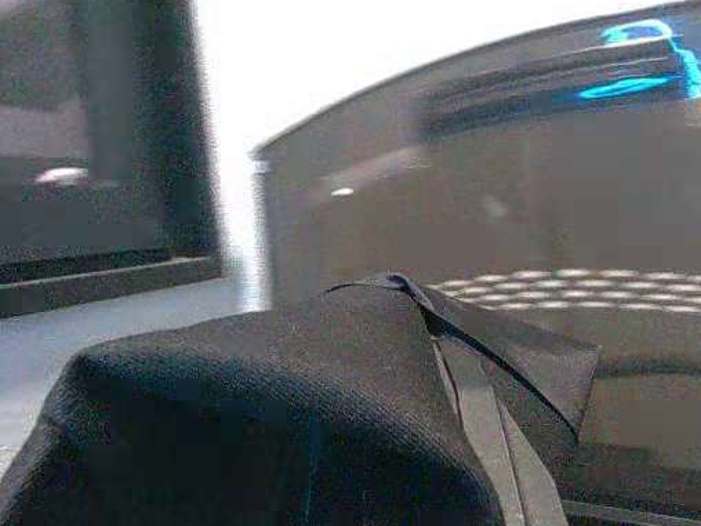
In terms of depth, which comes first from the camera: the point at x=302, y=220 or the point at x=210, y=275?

The point at x=302, y=220, it seems.

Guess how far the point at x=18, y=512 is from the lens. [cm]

6.3 cm.

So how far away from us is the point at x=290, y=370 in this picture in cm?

It's about 6.5 cm away.

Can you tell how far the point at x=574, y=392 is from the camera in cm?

I'd say 12.5 cm.

